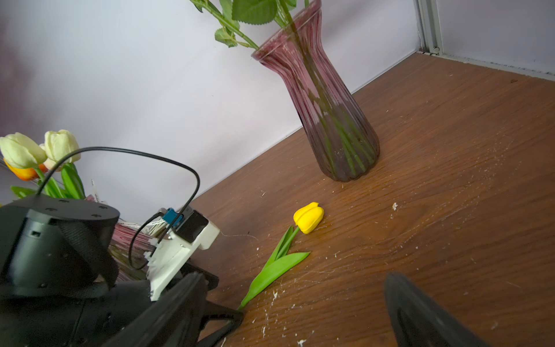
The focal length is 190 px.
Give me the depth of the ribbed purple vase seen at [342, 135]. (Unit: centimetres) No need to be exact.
27 centimetres
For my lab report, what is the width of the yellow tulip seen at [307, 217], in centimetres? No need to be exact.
4 centimetres
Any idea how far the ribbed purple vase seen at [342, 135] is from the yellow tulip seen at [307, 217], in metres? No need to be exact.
0.12 metres
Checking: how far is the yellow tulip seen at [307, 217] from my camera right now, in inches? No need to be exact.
11 inches
